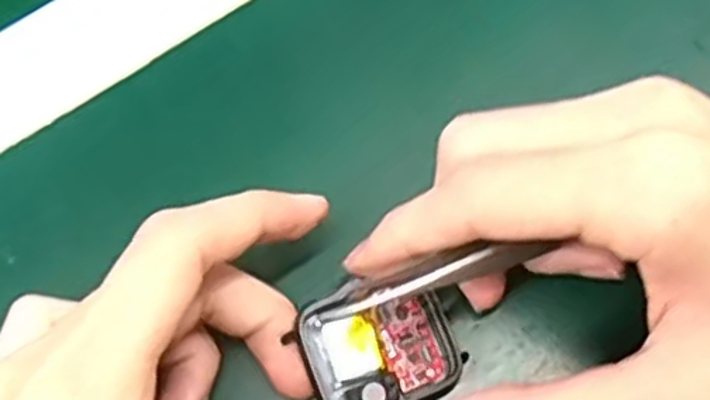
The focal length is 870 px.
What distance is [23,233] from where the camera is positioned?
28.3cm

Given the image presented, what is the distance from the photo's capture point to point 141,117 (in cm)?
29.3

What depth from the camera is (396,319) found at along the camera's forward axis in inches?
10.00

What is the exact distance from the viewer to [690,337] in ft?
0.665

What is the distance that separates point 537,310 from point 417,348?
39mm

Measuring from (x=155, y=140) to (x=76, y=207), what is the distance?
33 mm

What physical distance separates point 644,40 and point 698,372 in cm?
13.2

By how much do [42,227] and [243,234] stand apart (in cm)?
9.1

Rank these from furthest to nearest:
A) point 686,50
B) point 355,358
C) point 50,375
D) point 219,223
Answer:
point 686,50 > point 355,358 > point 219,223 > point 50,375

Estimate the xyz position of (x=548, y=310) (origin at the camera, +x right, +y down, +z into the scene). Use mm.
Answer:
(58, 33, 259)

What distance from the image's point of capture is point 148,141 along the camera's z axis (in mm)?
290

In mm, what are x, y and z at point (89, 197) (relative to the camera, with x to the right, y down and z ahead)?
(-86, -1, 286)

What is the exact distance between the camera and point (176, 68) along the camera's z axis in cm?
29.6

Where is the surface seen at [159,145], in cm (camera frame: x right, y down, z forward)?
(-6.4, -1.8, 28.9)

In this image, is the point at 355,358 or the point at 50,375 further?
the point at 355,358

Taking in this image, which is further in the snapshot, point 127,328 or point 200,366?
point 200,366

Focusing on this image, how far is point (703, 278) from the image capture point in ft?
0.645

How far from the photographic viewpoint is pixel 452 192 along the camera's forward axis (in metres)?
0.219

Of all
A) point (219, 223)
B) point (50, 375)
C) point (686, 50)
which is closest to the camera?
point (50, 375)

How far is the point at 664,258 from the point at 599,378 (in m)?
0.036

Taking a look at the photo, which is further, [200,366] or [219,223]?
[200,366]

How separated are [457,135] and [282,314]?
0.236 feet

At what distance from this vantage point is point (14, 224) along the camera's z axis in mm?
285
